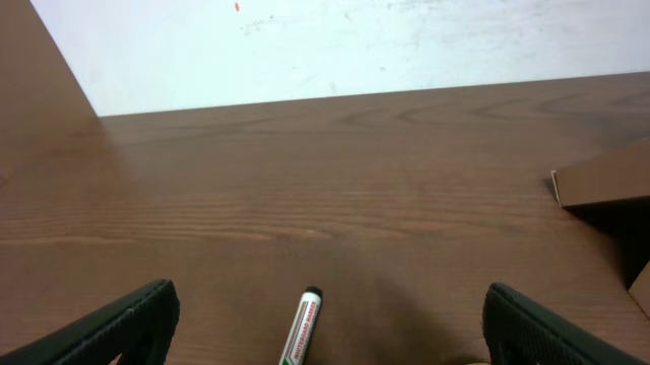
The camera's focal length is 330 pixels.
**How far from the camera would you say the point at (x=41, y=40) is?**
Roughly 56.6 cm.

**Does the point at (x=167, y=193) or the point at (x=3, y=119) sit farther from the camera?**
The point at (x=3, y=119).

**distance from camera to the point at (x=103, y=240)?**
Roughly 36.6 cm.

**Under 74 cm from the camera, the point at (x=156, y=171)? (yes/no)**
Yes.

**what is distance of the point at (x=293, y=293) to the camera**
Roughly 28.2 cm.

